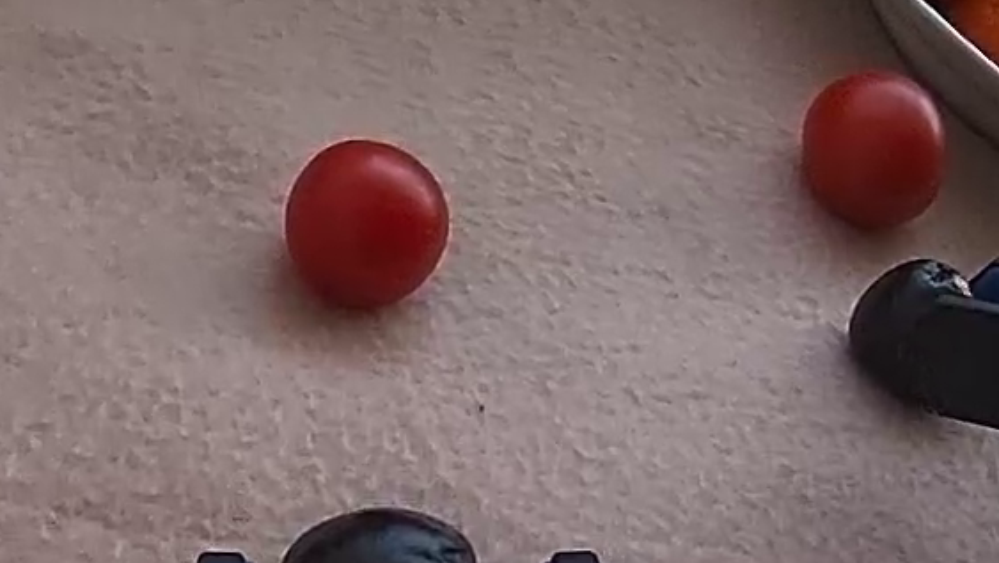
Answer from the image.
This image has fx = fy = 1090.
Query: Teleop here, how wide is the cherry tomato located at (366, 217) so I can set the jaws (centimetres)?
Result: About 2.4 cm.
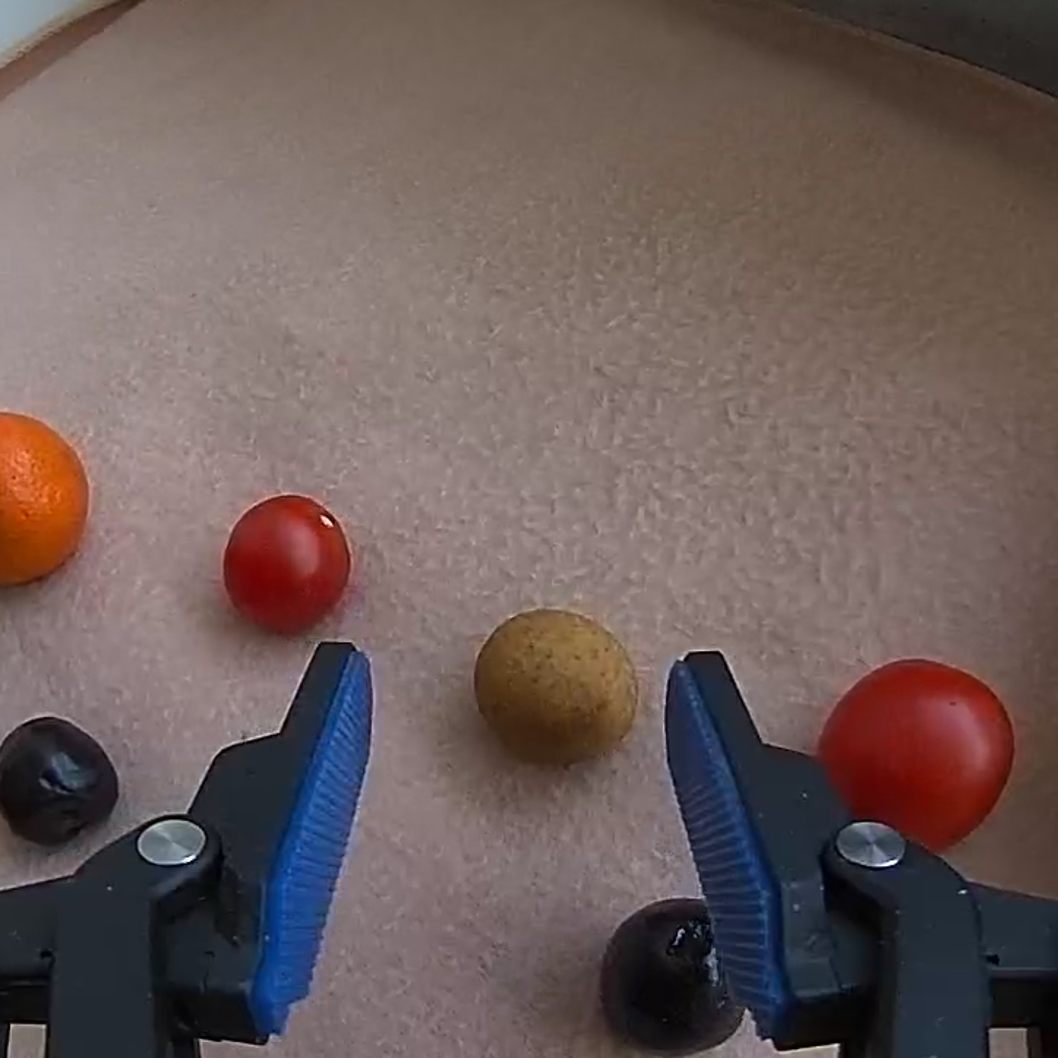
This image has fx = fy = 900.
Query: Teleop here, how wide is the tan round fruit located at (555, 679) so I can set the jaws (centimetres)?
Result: About 2.6 cm.
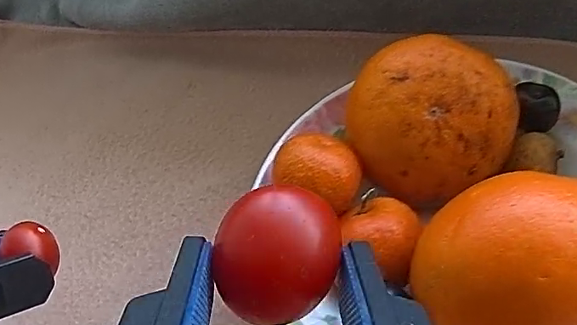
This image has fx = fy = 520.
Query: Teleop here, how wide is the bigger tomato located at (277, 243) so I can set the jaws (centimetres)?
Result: About 2.9 cm.
